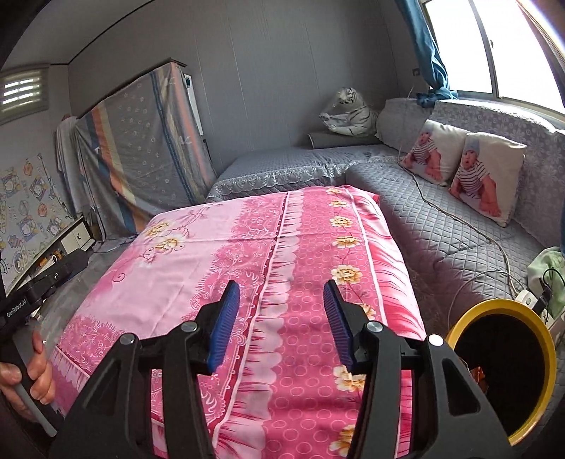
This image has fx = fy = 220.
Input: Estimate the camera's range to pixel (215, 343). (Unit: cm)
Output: roughly 7.2 centimeters
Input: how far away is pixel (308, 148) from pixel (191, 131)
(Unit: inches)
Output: roughly 44.9 inches
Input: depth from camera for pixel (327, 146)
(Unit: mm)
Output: roughly 1940 millimeters
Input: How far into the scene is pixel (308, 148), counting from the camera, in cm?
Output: roughly 204.4 centimeters
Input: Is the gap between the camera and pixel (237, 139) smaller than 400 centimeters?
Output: yes
